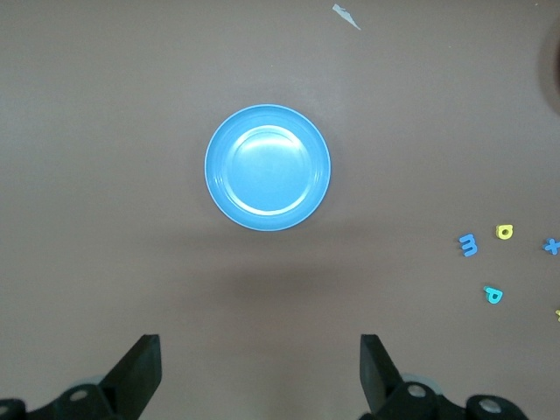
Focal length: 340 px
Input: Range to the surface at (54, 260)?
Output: About 0.572 meters.
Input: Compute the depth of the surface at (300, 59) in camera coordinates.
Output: About 0.528 meters.
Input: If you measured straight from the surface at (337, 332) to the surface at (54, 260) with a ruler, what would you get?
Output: About 0.503 meters.
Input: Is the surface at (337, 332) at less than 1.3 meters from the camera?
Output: Yes.
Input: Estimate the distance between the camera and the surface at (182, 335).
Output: About 0.597 meters.
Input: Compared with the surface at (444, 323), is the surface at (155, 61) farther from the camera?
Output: No.
